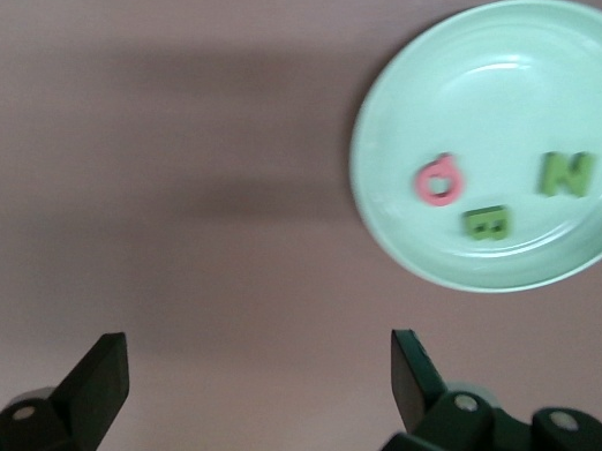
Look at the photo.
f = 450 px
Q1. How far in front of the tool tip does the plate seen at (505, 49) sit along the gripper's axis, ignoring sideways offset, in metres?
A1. about 0.135 m

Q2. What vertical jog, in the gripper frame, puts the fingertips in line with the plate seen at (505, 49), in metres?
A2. up by 0.126 m

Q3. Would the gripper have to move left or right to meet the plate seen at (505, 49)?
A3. right

